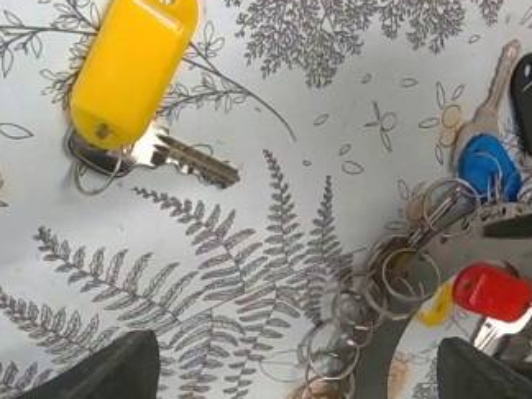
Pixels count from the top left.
If a torch held at the camera lights two identical objects, which ends up lit more weakly, the red key @ (486, 291) or the yellow tag @ (146, 28)?
(A) the red key
(B) the yellow tag
A

If the arm must stay on the far side of the yellow tag @ (146, 28) from the red key @ (486, 291), which side of the yellow tag @ (146, 28) should it be on, left or right?
(A) right
(B) left
B

If the robot was trying to centre the yellow tag @ (146, 28), did its aim overshoot to the right?
(A) yes
(B) no
A

If a second camera were placed far out along the first camera's view direction, facing back at it, which object would it see as closer, the red key @ (486, 291) or the yellow tag @ (146, 28)?
(A) the yellow tag
(B) the red key
B

